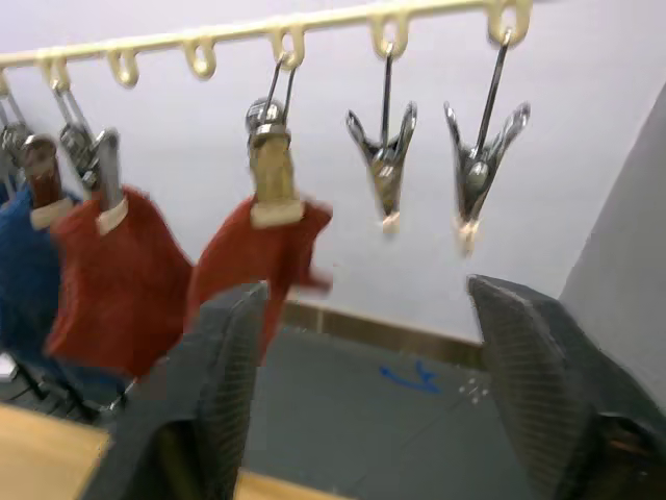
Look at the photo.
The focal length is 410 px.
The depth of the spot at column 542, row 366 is 7.0 centimetres.
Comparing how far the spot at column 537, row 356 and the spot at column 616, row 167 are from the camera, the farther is the spot at column 616, row 167.
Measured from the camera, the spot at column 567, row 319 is 7.5 centimetres away.
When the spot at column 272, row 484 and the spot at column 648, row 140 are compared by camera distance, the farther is the spot at column 648, row 140.
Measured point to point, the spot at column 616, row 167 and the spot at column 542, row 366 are 88.6 centimetres apart.
